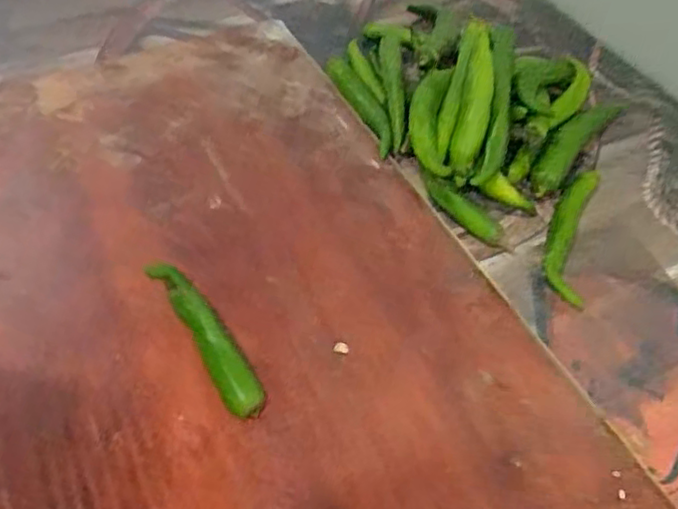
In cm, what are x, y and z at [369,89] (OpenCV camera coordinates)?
(2.7, -14.4, 60.1)

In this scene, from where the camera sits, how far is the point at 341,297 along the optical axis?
0.465m

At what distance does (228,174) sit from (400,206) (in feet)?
0.444

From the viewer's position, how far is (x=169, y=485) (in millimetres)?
376

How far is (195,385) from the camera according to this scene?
41.2 centimetres

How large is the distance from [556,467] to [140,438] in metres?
0.237

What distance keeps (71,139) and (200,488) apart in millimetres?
315

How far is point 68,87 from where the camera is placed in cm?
59.6

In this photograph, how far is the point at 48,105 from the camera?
584 mm

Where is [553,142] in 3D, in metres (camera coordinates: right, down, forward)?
(0.176, -0.092, 0.567)

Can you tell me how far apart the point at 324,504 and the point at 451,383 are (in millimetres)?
108

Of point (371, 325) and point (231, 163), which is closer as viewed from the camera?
point (371, 325)

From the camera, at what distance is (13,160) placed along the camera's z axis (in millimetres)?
538

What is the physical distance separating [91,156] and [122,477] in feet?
0.890

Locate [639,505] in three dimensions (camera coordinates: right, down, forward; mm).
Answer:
(164, 137, 380)

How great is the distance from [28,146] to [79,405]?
24.5cm

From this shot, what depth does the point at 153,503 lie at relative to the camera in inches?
14.49

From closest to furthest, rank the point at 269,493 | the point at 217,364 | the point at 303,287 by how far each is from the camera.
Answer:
the point at 269,493 → the point at 217,364 → the point at 303,287

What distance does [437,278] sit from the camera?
1.581 ft

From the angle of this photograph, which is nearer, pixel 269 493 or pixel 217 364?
pixel 269 493

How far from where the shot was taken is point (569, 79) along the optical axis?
634 mm

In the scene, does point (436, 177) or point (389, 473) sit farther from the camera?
point (436, 177)

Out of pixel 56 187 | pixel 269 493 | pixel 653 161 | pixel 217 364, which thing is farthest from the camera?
pixel 653 161
